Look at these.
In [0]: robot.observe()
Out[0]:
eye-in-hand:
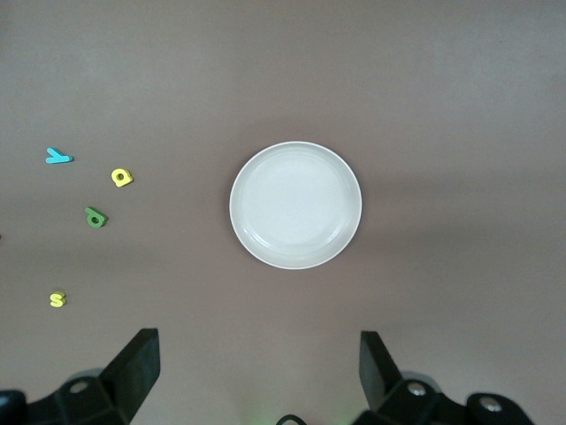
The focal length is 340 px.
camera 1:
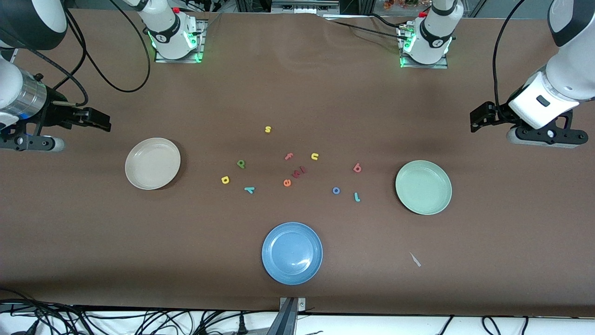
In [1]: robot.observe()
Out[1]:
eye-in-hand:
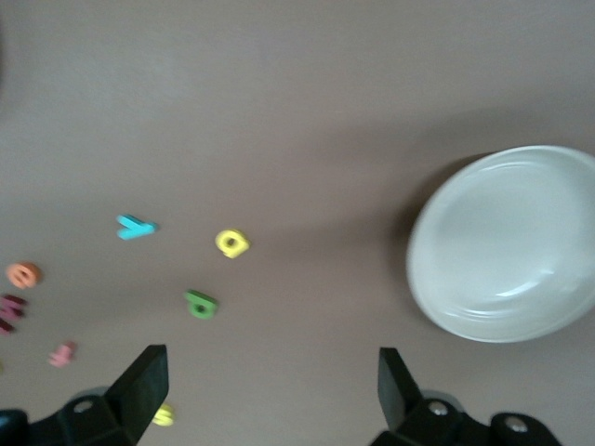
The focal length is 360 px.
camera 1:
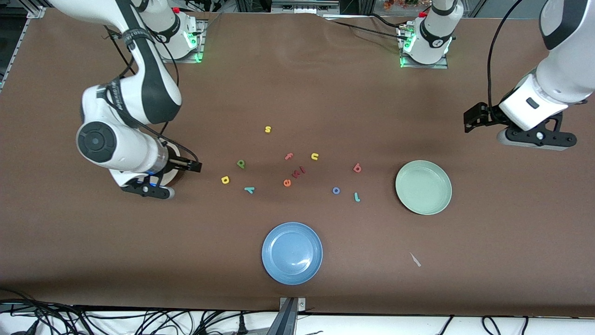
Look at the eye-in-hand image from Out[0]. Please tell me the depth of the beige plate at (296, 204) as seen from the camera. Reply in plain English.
Depth: 0.533 m.

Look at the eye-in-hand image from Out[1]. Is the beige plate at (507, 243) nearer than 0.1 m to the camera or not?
No

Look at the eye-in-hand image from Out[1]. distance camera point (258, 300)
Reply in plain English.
0.380 m, roughly.

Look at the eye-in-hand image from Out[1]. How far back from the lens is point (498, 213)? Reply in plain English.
0.340 m, roughly.

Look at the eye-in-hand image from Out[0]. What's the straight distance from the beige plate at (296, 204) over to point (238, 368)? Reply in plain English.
They're about 0.325 m apart.

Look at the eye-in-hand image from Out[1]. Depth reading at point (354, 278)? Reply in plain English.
I'd estimate 0.370 m.

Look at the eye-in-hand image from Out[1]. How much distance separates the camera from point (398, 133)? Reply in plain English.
Roughly 0.322 m from the viewpoint.

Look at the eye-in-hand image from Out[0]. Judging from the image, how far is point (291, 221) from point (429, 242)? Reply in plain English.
About 0.229 m apart.

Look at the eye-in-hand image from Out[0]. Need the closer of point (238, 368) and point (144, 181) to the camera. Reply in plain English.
Point (144, 181) is closer to the camera.

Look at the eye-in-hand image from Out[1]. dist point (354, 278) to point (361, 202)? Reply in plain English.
My estimate is 0.081 m.

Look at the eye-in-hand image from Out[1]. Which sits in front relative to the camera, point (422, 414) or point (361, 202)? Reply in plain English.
Point (422, 414) is nearer.

